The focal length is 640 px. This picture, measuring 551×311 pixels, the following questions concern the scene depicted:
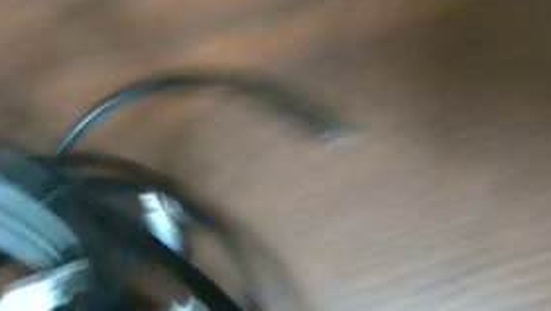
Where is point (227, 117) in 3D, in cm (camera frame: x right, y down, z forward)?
(-1.7, -1.4, 24.3)

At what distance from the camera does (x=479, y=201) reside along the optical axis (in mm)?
215

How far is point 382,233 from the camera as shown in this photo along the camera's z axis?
0.223 meters

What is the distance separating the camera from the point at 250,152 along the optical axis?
239 millimetres

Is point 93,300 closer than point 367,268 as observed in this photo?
No

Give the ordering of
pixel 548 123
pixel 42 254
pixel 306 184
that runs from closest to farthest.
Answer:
pixel 548 123 < pixel 306 184 < pixel 42 254

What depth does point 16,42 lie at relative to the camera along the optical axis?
0.270 meters

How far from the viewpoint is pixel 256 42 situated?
0.242 m

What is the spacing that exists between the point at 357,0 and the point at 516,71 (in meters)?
0.062

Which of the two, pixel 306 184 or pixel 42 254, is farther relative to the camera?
pixel 42 254

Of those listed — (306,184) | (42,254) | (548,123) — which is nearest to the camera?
(548,123)

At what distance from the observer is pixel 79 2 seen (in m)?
0.264

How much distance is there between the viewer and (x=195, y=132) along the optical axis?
0.246 meters

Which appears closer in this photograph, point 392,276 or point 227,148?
point 392,276

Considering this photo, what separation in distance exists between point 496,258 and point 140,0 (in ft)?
0.542

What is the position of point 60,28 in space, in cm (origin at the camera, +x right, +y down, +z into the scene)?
(-8.5, -5.0, 26.5)

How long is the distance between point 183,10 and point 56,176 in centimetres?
8.2

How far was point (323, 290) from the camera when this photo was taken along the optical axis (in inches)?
8.92

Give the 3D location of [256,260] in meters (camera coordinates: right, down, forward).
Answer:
(-0.006, 0.039, 0.234)

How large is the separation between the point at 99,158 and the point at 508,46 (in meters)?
0.158

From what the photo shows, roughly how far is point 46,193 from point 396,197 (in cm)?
13.8

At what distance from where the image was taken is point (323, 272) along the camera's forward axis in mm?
227

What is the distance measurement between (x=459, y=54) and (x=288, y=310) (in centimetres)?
11.0
